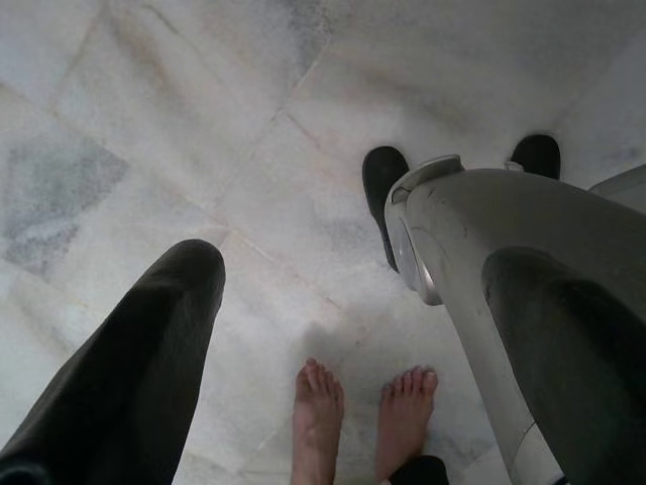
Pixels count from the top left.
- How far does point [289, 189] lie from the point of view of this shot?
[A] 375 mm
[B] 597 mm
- [B]
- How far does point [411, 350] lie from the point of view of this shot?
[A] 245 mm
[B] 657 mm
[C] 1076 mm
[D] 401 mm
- [B]
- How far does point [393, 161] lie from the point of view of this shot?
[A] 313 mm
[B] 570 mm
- [B]
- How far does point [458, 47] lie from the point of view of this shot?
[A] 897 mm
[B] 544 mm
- [B]
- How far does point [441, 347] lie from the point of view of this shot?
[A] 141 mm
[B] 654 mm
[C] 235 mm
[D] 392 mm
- [B]
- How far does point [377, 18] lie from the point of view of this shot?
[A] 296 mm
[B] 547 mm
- [B]
